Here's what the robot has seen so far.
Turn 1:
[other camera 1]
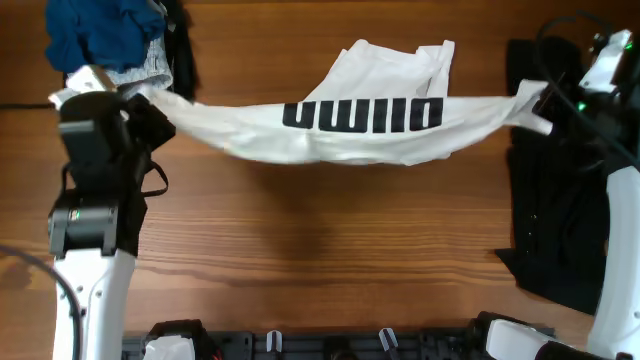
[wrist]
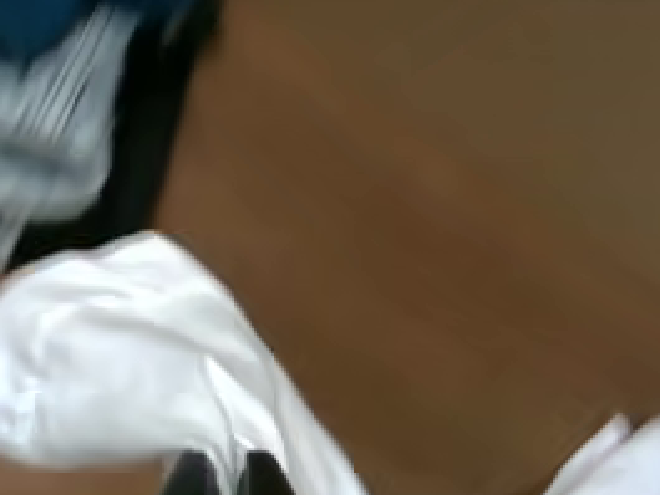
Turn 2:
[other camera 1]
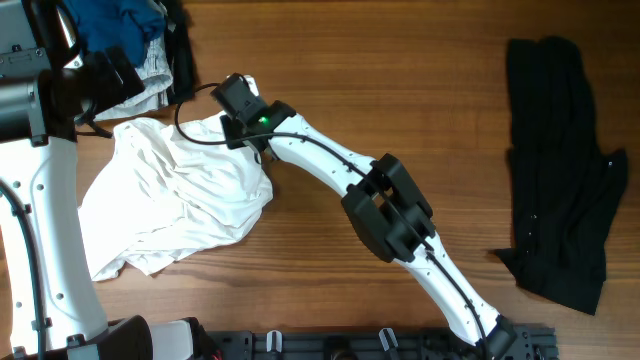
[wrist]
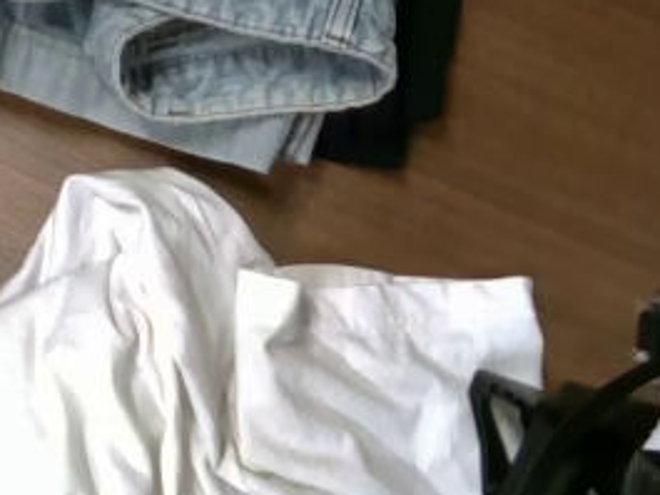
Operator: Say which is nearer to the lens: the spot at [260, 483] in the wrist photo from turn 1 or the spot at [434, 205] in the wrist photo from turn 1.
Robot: The spot at [260, 483] in the wrist photo from turn 1
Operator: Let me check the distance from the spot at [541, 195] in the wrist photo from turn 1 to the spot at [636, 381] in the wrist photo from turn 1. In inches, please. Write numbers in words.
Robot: Six inches
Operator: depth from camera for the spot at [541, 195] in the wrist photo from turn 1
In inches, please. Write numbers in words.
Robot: Twenty-four inches
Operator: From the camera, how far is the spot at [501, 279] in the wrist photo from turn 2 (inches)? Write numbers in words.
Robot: Seventeen inches
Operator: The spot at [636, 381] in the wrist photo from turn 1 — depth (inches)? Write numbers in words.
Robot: Twenty-three inches
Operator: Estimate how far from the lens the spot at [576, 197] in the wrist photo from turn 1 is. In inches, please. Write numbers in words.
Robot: Twenty-four inches
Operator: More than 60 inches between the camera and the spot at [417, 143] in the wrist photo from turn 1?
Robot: No
